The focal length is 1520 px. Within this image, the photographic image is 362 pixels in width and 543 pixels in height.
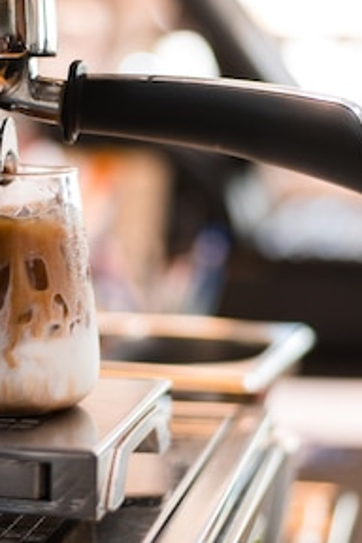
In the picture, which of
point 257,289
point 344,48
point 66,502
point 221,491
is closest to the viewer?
point 66,502

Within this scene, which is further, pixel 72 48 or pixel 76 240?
pixel 72 48

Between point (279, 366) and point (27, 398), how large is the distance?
415 mm

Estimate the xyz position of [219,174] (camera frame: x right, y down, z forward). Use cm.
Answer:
(7, -18, 277)

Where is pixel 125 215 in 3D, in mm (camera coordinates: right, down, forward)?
(-116, -116, 3173)

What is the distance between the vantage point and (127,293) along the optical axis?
2.25 meters

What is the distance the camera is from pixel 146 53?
2.98 meters

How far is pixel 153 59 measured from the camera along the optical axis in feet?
9.42

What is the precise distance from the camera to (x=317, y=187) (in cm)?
329

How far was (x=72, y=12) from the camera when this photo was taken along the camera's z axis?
308cm

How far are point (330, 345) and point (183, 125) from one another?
1.72 meters

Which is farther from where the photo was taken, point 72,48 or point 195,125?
point 72,48

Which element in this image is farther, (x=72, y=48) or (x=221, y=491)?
(x=72, y=48)

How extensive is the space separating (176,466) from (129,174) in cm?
225

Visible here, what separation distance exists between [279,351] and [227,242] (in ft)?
5.17

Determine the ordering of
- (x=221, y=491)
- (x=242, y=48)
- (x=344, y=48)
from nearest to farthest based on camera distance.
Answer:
(x=221, y=491) < (x=242, y=48) < (x=344, y=48)

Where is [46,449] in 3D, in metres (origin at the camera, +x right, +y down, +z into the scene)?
(-0.07, 0.09, 0.74)

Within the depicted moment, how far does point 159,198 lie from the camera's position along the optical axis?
3145 millimetres

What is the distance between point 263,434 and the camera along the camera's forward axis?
105 cm

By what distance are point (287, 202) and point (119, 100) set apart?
2463 millimetres

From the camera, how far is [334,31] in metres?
4.12

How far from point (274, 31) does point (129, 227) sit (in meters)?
1.10

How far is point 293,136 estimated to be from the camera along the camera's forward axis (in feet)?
2.62
